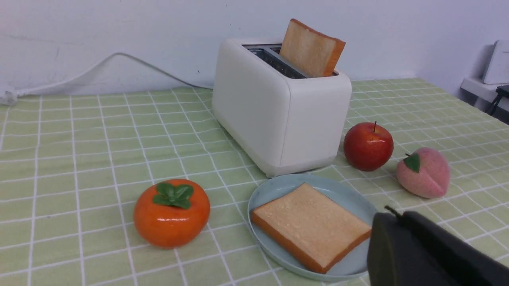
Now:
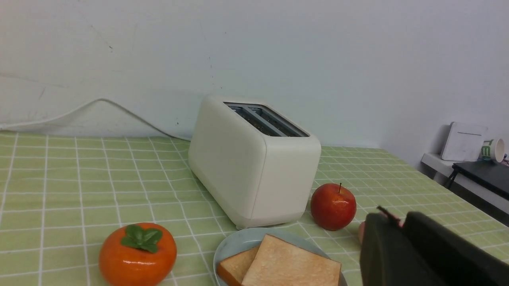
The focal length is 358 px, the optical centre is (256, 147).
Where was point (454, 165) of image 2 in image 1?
[498, 89]
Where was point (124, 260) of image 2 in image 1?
[158, 218]
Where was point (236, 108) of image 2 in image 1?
[256, 50]
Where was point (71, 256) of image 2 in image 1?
[108, 215]
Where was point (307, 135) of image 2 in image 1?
[336, 73]
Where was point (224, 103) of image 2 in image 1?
[243, 46]
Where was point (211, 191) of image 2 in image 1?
[239, 140]
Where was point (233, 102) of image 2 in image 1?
[253, 44]
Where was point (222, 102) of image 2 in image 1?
[241, 45]
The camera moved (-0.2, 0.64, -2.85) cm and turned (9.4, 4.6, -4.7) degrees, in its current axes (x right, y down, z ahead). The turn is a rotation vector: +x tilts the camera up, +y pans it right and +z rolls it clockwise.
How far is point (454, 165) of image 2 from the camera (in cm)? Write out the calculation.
In image 1: (498, 89)
Lens distortion: small
With the camera's turn undone = (498, 89) rotated by (-9.4, -4.6, 4.7) degrees = (458, 167)
Disparity in x = 458 - 454 = 4 px, too small to triangulate
Depth by eye ≈ 130.5 cm
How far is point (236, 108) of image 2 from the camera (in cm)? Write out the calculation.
In image 1: (256, 50)
Lens distortion: small
With the camera's turn undone = (256, 50) rotated by (-9.4, -4.6, 4.7) degrees = (233, 110)
Disparity in x = 233 - 236 = -3 px, too small to triangulate
Depth by eye ≈ 63.6 cm
